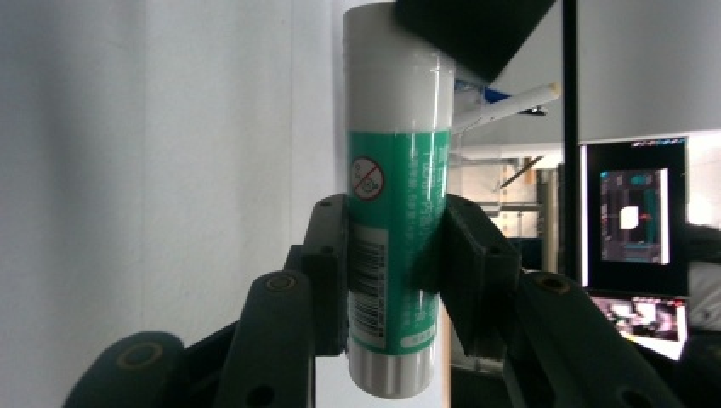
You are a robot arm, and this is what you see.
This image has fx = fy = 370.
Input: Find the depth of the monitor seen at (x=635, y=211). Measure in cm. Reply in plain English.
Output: Close to 165.2 cm.
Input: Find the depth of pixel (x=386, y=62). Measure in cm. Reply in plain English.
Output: Close to 7.1 cm.
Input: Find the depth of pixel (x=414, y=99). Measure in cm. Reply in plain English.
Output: Close to 7.1 cm.
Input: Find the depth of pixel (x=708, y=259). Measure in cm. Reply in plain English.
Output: Close to 161.2 cm.
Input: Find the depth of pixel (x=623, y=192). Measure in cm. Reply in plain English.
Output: Close to 165.4 cm.
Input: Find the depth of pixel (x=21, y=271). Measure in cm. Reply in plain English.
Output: Close to 11.8 cm.
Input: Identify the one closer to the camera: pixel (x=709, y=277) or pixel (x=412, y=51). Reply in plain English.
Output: The nearer one is pixel (x=412, y=51).
